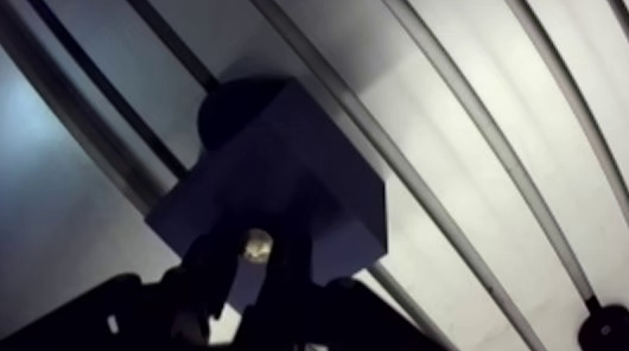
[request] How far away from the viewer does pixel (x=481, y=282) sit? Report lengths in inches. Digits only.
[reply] 10.2
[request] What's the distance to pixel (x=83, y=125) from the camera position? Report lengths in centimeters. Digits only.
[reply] 24.6
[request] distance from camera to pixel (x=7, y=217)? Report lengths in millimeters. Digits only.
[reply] 272
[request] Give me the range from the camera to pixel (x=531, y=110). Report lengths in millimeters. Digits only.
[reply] 216
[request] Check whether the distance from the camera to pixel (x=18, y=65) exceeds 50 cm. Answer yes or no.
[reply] No
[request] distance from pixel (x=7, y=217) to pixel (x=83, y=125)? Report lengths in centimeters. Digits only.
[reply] 10.5
